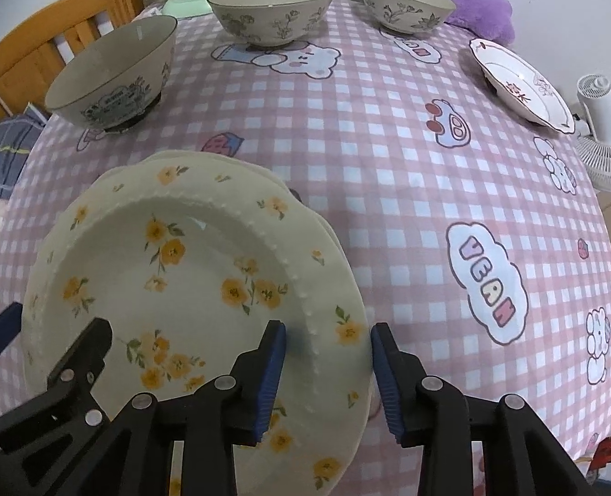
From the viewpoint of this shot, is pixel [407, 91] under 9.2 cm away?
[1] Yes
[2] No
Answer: 2
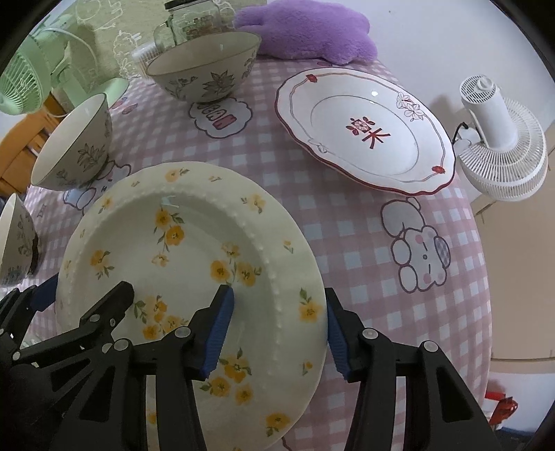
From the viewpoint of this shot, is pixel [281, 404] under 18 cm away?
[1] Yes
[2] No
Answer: 1
